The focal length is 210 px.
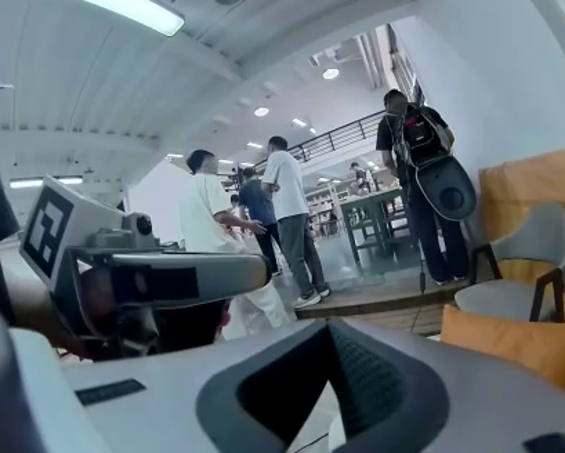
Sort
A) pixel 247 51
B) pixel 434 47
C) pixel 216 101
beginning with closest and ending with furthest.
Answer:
1. pixel 434 47
2. pixel 247 51
3. pixel 216 101

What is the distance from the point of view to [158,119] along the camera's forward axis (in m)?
2.602

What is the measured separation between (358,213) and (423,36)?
7.034 ft

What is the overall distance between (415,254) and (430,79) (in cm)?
200.8

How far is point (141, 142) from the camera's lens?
9.456 feet

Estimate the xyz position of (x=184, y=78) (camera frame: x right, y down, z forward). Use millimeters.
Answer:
(-1171, -1623, 1994)

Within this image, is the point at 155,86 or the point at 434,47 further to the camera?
the point at 155,86

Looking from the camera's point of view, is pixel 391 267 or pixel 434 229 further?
pixel 391 267

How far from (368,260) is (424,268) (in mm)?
770

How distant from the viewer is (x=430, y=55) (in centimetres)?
133.4

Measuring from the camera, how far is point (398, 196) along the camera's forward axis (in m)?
2.101

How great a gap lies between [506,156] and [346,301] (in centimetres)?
165.2

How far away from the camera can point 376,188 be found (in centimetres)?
237.6

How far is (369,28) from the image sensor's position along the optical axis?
140.3 centimetres

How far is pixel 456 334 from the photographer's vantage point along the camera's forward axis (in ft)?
1.249

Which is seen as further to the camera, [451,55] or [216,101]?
[216,101]

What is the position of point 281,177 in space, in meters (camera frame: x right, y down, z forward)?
(-0.019, -0.441, 1.852)

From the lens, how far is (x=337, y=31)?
1.445 metres

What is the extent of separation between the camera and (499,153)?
0.839 meters

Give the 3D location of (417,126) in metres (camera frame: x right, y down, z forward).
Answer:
(0.908, -0.697, 1.139)

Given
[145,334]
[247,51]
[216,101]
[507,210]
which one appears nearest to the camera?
[145,334]

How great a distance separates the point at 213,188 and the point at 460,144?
217.0 centimetres

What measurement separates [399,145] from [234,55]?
1.983 m
